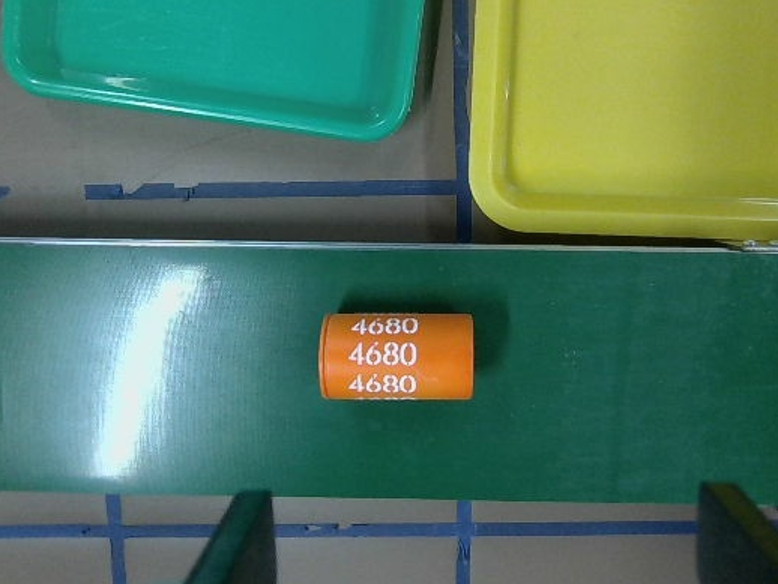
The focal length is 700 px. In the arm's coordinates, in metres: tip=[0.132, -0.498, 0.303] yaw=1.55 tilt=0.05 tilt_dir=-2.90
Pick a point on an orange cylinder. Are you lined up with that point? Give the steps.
Orange cylinder: at (377, 356)
Where the gripper would land: (459, 335)
Gap right in the image ≈ -0.043 m
Gap up in the image ≈ -0.010 m
Image right, in the arm's axes = (cos(yaw), sin(yaw)) = (cos(1.55), sin(1.55)) = (0.021, 1.000)
Image up, in the arm's axes = (-sin(yaw), cos(yaw)) = (-1.000, 0.021)
Move = gap right × image right + gap up × image up = -0.043 × (0.021, 1.000) + (-0.010) × (-1.000, 0.021) = (0.009, -0.043) m
New position = tip + move = (0.132, -0.498) + (0.009, -0.043) = (0.141, -0.541) m
Distance to move = √(0.009² + (-0.043)²) = 0.044 m
Lined up (within 0.02 m)? 0.044 ≥ 0.02, so no
